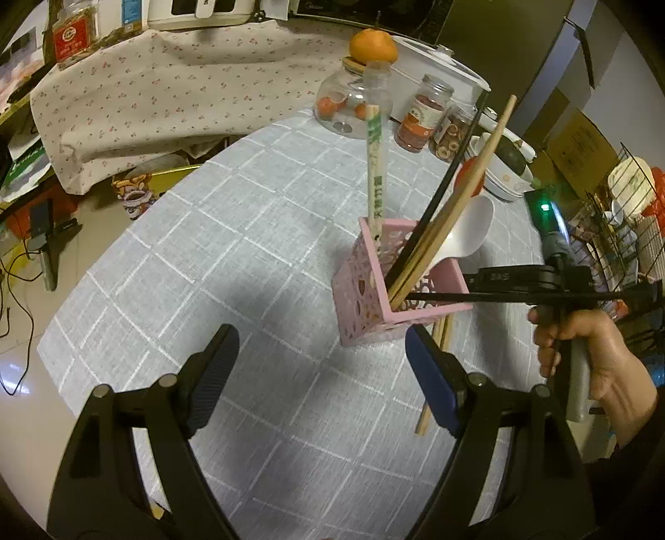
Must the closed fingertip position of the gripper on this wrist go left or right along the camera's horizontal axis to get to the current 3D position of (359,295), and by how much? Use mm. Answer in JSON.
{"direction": "right", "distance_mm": 27}

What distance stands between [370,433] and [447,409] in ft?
0.53

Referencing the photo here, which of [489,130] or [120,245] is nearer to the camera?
[120,245]

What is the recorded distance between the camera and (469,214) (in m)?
0.16

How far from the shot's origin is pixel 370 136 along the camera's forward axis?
0.13 meters

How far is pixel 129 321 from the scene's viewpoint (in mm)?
187

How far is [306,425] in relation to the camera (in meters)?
0.18

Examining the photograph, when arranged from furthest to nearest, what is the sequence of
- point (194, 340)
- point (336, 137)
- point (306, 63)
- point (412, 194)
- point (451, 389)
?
point (306, 63) → point (336, 137) → point (412, 194) → point (194, 340) → point (451, 389)

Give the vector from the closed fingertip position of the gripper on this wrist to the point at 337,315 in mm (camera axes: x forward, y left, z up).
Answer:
(105, -16, -16)

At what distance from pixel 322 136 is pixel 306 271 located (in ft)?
0.81

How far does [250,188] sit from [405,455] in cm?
33.8

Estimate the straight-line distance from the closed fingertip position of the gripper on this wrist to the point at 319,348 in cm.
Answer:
9.9

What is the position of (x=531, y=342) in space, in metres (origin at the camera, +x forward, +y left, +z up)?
(0.271, -0.316, -0.122)

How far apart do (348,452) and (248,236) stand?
0.761ft

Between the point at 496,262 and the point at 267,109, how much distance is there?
56.1 cm

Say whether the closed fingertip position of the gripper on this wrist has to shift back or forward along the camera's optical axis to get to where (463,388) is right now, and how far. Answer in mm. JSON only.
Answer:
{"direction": "back", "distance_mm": 64}

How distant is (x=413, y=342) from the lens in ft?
0.34

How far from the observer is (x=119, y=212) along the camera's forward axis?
1.676ft

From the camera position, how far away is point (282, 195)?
29.7 cm

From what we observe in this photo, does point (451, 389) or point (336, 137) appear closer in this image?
point (451, 389)

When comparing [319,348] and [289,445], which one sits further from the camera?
[319,348]

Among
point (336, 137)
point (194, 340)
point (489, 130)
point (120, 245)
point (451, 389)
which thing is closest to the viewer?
point (451, 389)

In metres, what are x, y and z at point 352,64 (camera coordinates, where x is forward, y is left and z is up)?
(0.309, -0.049, 0.307)

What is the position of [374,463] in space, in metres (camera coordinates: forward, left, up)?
(0.173, -0.048, -0.182)

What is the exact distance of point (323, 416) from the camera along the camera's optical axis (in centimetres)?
19.0

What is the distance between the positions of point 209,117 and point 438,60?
1.550ft

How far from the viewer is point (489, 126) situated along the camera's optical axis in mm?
426
